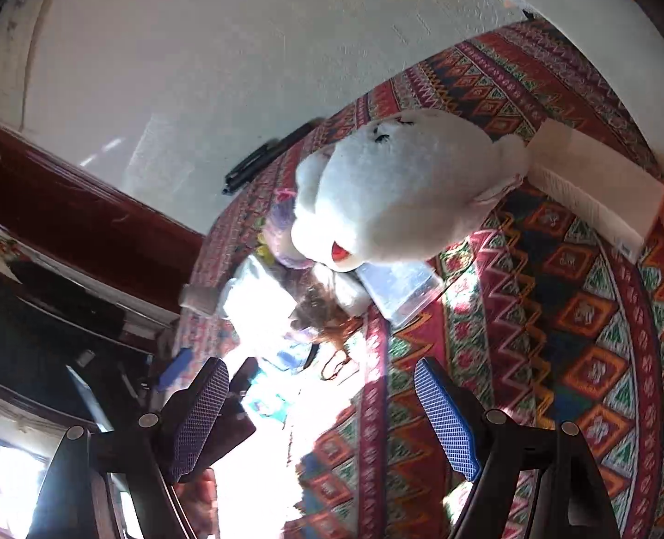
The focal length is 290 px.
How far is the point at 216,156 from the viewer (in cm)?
68.1

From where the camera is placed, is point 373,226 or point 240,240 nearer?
point 373,226

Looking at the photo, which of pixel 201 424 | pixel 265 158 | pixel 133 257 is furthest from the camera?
pixel 133 257

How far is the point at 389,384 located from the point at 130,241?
1.716m

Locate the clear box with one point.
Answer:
[402, 291]

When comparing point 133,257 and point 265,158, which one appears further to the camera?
point 133,257

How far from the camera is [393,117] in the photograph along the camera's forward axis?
17.3cm

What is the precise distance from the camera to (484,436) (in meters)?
0.063

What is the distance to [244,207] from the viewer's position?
1.933 ft

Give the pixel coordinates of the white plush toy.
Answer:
(398, 190)

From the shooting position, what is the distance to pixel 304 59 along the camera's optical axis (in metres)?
0.462

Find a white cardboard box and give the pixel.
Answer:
(596, 190)

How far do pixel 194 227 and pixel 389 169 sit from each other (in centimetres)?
95.8

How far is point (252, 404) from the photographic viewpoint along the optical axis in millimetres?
309

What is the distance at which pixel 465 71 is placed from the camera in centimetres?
30.3

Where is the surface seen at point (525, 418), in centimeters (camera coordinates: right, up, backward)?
(12.5, -9.2, -13.3)

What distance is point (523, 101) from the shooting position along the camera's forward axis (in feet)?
0.723

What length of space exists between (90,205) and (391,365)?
5.500ft

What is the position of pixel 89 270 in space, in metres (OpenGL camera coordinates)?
(-1.458, 0.023, -1.265)

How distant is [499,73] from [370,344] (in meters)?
0.372
